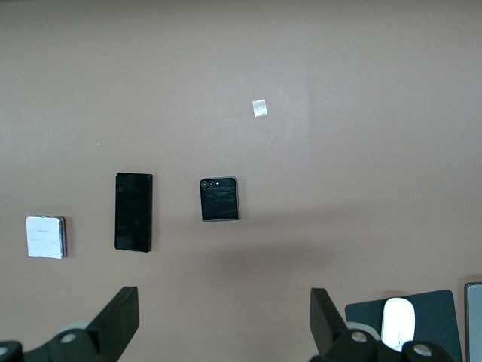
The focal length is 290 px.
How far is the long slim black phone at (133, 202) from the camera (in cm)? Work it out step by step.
True span ≈ 15.6 cm
Opposite edges: (133, 250), (134, 173)
Span in pixels = sqrt((134 - 133)^2 + (250 - 173)^2) = 77 px
Distance from the camera = focal length * true span / span in pixels = 290 * 15.6 / 77 = 58.8 cm
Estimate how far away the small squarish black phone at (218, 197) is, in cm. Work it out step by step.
True span ≈ 8.4 cm
Opposite edges: (217, 177), (220, 220)
Span in pixels = sqrt((220 - 217)^2 + (220 - 177)^2) = 43 px
Distance from the camera = focal length * true span / span in pixels = 290 * 8.4 / 43 = 56.7 cm
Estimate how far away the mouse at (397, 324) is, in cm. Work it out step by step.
True span ≈ 6.0 cm
Opposite edges: (382, 324), (414, 324)
Span in pixels = 414 - 382 = 32 px
Distance from the camera = focal length * true span / span in pixels = 290 * 6.0 / 32 = 54.4 cm
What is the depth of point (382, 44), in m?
0.520
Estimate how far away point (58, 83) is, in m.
0.570
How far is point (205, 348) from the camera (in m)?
0.609
